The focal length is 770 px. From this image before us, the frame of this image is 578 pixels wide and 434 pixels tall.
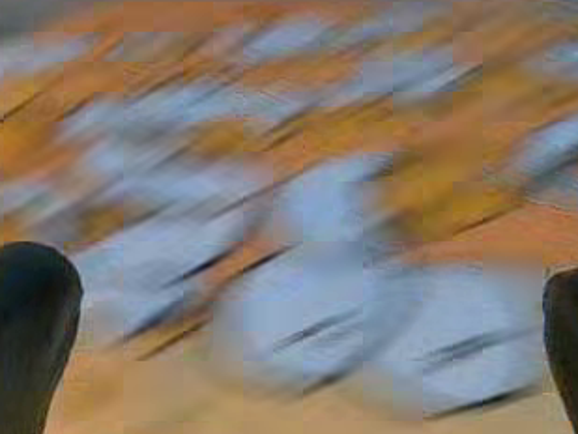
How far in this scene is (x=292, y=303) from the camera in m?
0.428

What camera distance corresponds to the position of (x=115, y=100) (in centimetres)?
78.3

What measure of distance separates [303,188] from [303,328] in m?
0.180

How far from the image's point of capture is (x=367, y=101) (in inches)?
29.52

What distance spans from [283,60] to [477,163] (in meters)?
0.350

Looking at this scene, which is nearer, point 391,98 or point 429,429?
point 429,429

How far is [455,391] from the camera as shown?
35.2 cm

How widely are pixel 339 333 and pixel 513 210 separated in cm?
18.1

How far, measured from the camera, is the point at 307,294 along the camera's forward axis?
43.5 centimetres

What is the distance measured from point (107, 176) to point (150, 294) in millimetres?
193

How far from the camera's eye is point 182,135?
0.688 metres

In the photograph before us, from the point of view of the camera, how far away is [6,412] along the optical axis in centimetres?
7.6

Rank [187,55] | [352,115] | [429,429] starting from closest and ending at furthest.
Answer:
[429,429]
[352,115]
[187,55]

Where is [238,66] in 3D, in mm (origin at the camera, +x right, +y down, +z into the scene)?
(-58, -170, 858)

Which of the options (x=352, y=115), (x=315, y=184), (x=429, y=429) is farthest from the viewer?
(x=352, y=115)

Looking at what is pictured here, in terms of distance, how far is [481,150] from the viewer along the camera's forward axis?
0.609 m

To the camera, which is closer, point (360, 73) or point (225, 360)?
point (225, 360)

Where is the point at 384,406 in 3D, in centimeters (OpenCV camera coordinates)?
(4.2, 8.5, 34.6)

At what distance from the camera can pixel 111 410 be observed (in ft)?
0.995

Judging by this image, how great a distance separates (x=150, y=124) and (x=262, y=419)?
0.433 m

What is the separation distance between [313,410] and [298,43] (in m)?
0.641

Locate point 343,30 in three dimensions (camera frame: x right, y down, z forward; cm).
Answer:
(6.6, -23.1, 95.1)

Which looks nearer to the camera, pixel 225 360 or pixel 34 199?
pixel 225 360
